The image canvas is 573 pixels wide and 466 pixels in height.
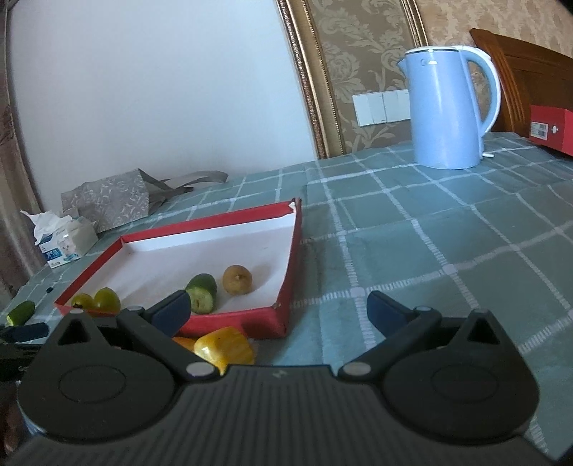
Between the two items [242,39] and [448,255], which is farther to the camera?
[242,39]

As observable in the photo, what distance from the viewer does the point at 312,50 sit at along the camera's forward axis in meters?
0.59

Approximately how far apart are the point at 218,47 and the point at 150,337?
2.812 ft

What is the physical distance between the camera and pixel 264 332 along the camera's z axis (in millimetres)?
192

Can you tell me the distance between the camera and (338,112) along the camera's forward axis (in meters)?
0.67

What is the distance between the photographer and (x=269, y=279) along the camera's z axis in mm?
266

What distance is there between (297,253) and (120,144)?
84.1 centimetres

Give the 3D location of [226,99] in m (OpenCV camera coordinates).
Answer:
(-0.162, -0.394, 0.748)

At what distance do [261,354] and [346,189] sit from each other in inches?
12.72

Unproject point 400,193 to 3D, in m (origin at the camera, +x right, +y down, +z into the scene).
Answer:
(0.184, -0.052, 0.373)

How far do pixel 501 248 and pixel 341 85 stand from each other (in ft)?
1.96

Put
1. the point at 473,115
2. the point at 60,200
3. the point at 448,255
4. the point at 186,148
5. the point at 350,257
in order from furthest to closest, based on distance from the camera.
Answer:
1. the point at 60,200
2. the point at 186,148
3. the point at 473,115
4. the point at 350,257
5. the point at 448,255

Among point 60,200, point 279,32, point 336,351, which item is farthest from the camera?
point 60,200

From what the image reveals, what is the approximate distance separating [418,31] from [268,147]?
0.60m

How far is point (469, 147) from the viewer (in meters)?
0.38

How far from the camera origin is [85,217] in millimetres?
549

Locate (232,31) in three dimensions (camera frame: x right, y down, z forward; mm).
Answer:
(-141, -601, 651)

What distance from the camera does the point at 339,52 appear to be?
0.60m

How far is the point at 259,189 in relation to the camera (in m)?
0.55

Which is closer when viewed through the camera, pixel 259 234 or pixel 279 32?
pixel 259 234

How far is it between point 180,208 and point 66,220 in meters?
0.28

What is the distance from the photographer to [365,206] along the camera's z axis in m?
0.36

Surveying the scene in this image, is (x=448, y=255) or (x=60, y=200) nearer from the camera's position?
(x=448, y=255)
